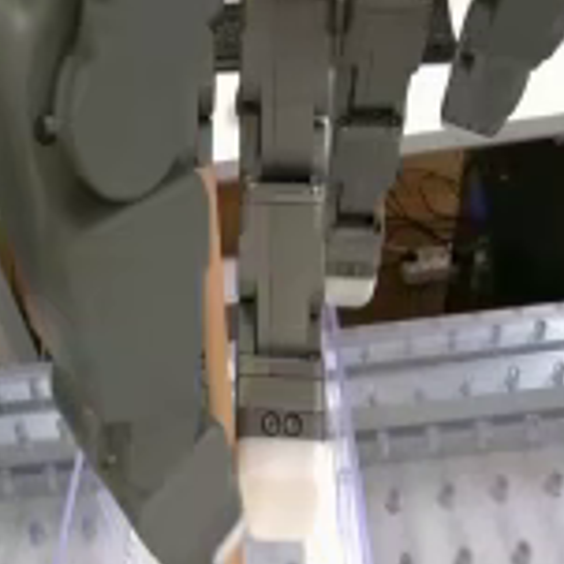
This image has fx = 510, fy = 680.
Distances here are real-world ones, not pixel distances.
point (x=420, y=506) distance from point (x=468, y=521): 0.021 meters
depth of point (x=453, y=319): 0.300 meters
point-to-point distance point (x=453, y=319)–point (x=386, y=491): 0.093 meters
